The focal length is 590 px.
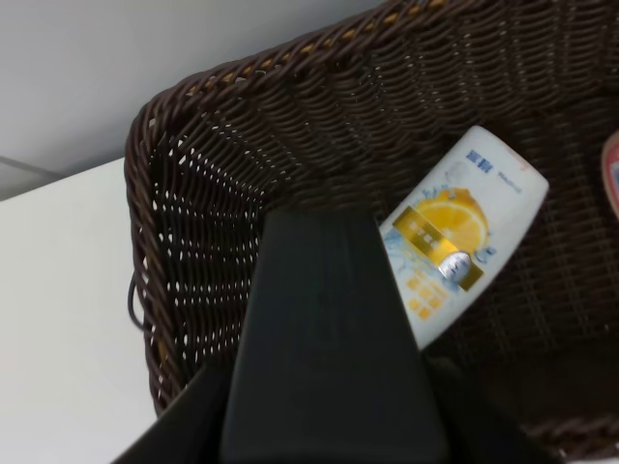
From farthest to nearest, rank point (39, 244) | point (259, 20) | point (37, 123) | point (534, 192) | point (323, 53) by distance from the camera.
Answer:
point (39, 244), point (37, 123), point (259, 20), point (534, 192), point (323, 53)

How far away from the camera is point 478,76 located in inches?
11.96

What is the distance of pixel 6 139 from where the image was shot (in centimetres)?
39.4

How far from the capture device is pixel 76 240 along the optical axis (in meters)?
0.423

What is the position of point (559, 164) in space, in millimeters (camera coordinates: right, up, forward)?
(136, 36, 325)

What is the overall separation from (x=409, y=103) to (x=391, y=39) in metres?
0.061

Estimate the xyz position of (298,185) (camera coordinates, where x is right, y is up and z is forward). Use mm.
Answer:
(-8, 28, 370)

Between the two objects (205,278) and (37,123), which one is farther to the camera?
(37,123)

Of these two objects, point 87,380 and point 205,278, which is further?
point 87,380

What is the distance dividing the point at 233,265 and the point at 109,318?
118 millimetres

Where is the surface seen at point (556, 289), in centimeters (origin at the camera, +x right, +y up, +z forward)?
(13.1, -3.2, 31.6)

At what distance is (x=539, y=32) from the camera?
0.278 meters

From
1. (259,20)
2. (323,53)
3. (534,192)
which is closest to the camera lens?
(323,53)

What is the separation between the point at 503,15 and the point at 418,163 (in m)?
0.106

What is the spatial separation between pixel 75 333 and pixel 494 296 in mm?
281

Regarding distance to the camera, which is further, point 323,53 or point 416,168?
point 416,168

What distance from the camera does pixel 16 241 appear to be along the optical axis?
439mm

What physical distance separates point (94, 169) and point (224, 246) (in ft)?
0.480

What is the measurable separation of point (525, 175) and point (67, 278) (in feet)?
1.028

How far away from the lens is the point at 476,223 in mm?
295

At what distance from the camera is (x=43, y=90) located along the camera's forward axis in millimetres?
350

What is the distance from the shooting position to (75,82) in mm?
352

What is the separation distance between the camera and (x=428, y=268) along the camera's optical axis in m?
0.296
